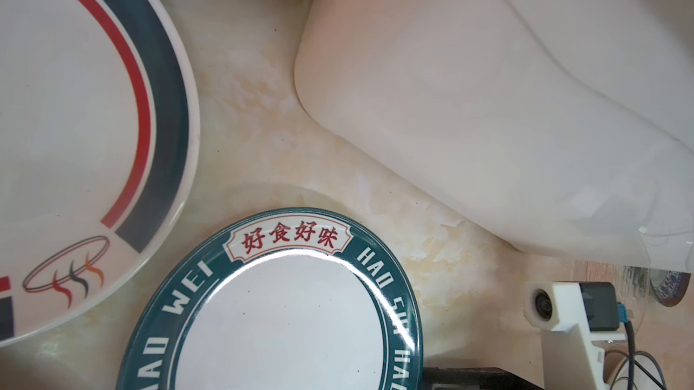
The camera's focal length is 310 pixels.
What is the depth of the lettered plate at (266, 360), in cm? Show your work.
Actual size: about 18.5 cm
Edges: (123, 359), (421, 359)
Apparent size = 421 - 123 = 298 px
Distance from the camera = focal length * actual size / apparent size = 310 * 18.5 / 298 = 19.2 cm
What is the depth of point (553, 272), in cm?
31.7
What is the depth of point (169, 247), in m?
0.163
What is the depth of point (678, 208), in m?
0.149
